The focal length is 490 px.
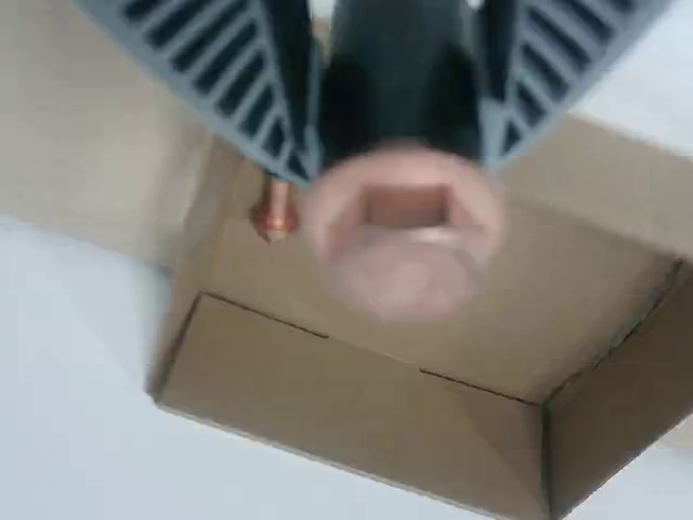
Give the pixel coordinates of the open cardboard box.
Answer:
(357, 401)

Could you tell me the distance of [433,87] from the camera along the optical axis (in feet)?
0.339

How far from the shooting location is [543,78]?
3.80 inches

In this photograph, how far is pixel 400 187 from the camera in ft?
0.315

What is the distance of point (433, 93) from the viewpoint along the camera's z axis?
102mm

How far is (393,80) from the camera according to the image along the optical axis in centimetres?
10.3
